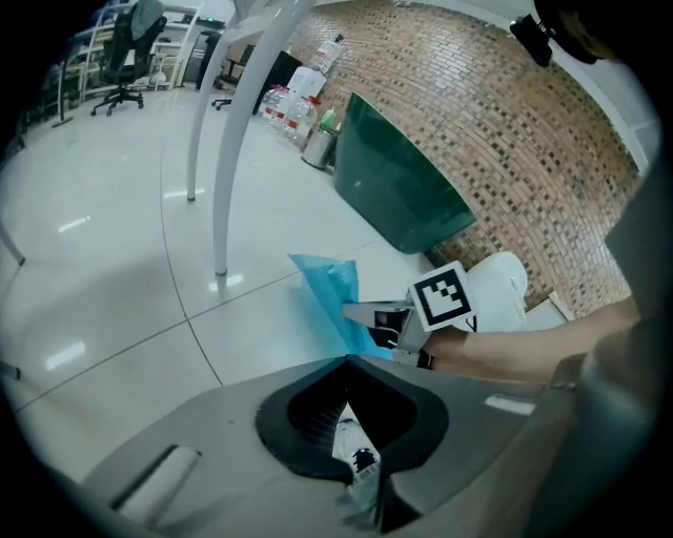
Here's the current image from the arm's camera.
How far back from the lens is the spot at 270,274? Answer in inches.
About 17.2in

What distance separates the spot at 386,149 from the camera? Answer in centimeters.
About 71.9cm

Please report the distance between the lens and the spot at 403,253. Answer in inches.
About 41.5in

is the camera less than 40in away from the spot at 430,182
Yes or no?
Yes

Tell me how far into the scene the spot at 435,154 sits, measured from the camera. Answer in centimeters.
About 100.9cm

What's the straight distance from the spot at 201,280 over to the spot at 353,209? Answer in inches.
About 37.4in

